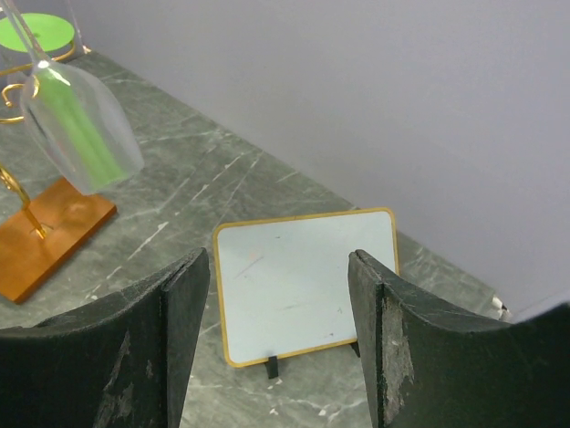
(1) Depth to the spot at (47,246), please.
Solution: I'd say 0.585 meters.
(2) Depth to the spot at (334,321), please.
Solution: I'd say 0.565 meters.
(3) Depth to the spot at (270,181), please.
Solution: I'd say 0.767 meters.
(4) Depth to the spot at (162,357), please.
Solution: I'd say 0.094 meters.
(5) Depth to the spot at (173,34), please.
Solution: I'd say 0.734 meters.
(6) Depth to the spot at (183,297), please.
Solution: I'd say 0.113 meters.
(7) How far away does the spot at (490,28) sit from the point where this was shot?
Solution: The camera is 0.431 meters from the spot at (490,28).
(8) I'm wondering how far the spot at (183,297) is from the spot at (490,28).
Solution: Somewhere around 0.496 meters.
